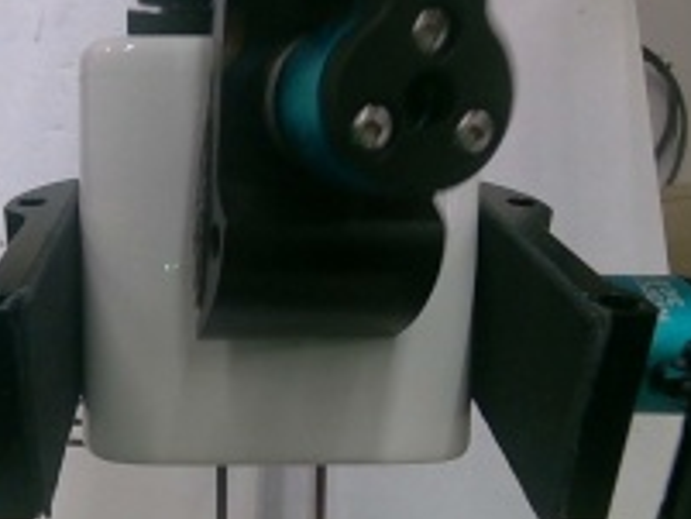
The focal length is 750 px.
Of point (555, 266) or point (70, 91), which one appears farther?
point (70, 91)

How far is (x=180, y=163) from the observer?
8.7 cm

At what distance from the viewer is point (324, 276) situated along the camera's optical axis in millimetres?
78

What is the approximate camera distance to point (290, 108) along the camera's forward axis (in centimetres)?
7.1

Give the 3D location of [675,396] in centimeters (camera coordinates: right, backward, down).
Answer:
(3.4, -8.6, 1.4)

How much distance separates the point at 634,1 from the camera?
306mm

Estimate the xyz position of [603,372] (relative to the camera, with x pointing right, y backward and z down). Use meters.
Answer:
(0.024, -0.078, 0.011)

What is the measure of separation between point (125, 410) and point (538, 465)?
0.158 ft

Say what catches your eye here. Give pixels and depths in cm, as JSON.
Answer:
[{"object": "white charger", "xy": [163, 269], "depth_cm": 8.9}]

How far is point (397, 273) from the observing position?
80 mm

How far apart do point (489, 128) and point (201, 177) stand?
0.105ft

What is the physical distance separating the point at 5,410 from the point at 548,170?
244mm

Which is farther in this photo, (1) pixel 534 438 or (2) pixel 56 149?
(2) pixel 56 149

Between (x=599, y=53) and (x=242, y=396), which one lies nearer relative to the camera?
(x=242, y=396)

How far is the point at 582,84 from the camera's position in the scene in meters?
0.29

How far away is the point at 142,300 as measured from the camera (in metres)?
0.09

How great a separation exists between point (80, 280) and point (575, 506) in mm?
61

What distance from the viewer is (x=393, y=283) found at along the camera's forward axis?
8.1cm
